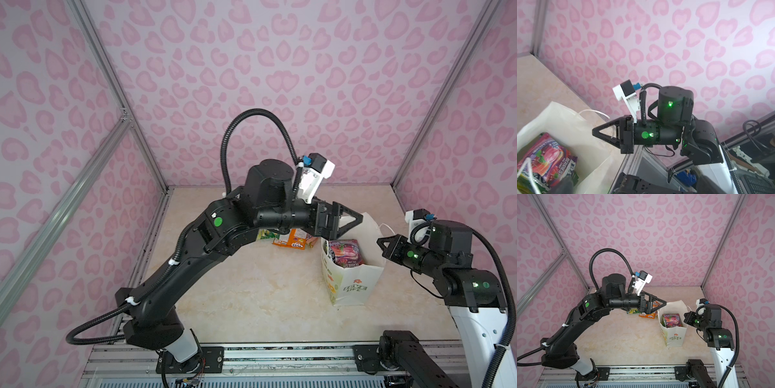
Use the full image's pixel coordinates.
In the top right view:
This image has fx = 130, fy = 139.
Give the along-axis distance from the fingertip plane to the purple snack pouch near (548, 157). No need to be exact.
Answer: Around 21 centimetres.
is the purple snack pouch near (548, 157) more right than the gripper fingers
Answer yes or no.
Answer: No.
